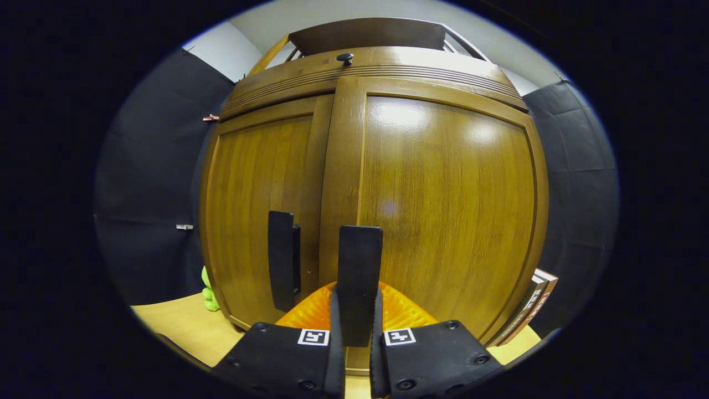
Q1. depth of the spot at pixel (405, 172)
Give it in metres. Roughly is fine.
A1. 0.17m

Q2. When you look at this photo, can you tell me which of the two, the spot at pixel (323, 267) or the spot at pixel (229, 100), is positioned farther away from the camera that took it?
A2. the spot at pixel (229, 100)

Q3. Depth to the spot at pixel (302, 326), please. Give it in metres. Roughly is fine.
A3. 0.07m

Q4. Let me check the distance from the spot at pixel (446, 194) to the spot at pixel (452, 325). Give it in metres. Roughly is fine.
A4. 0.14m

Q5. The spot at pixel (446, 194): less than 0.13m from camera? Yes or no?
A5. no

Q6. Seen from the camera, which is farther off, the spot at pixel (452, 325) or the spot at pixel (275, 229)?
A6. the spot at pixel (275, 229)

Q7. Compute the norm of the vector from the spot at pixel (229, 100) to the spot at pixel (323, 267). Give it in metres. Roughly is fine.
A7. 0.44m

